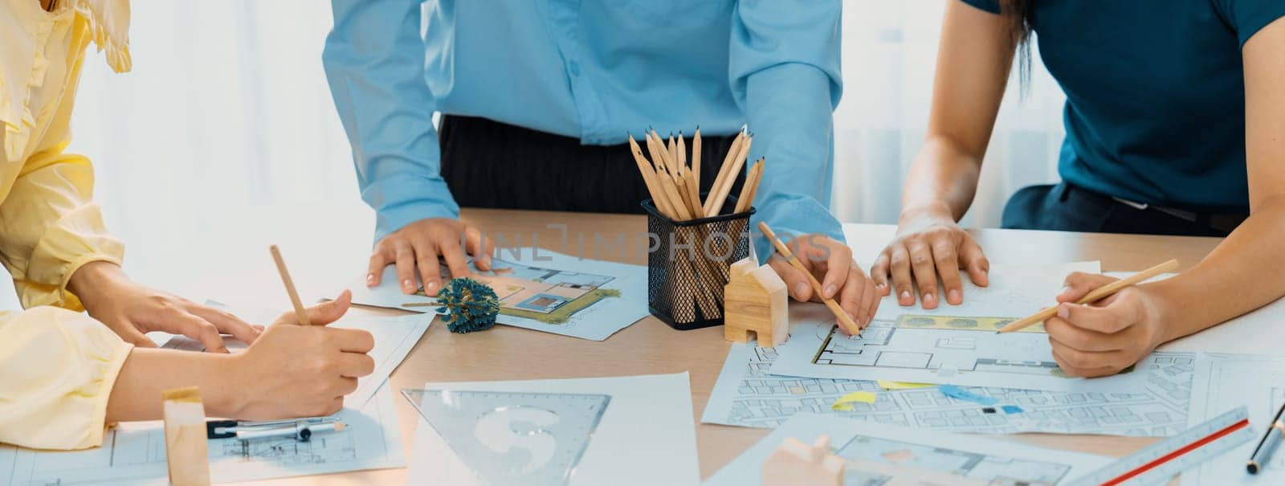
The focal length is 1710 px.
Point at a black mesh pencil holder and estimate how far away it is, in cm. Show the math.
Position in the image: (693, 265)
Edges: (670, 325), (729, 196)
Size in the image = √((729 − 670)² + (325 − 196)²) = 142 px
Actual size ≈ 12.1 cm
Distance = focal length × actual size / size in the image = 1710 × 12.1 / 142 = 145.7 cm
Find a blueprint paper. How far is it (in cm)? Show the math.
Position in the image: (948, 413)
Edges: (712, 394), (1186, 409)
Size in the image = √((1186 − 712)² + (409 − 394)²) = 474 px
Actual size ≈ 35.3 cm
Distance = focal length × actual size / size in the image = 1710 × 35.3 / 474 = 127.3 cm
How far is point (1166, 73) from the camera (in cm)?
181.0
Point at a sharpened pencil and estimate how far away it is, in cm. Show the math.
Position in the image: (1092, 296)
Edges: (997, 332), (1177, 263)
Size in the image = √((1177 − 997)² + (332 − 263)²) = 193 px
Actual size ≈ 15.3 cm
Distance = focal length × actual size / size in the image = 1710 × 15.3 / 193 = 135.6 cm
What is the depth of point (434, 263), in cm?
162.4
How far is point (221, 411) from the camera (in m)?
1.26
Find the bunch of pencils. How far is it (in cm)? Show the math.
Position in the image: (689, 207)
Edges: (697, 128), (704, 318)
Size in the image = √((704 − 697)² + (318 − 128)²) = 190 px
Actual size ≈ 16.1 cm
Distance = focal length × actual size / size in the image = 1710 × 16.1 / 190 = 144.9 cm
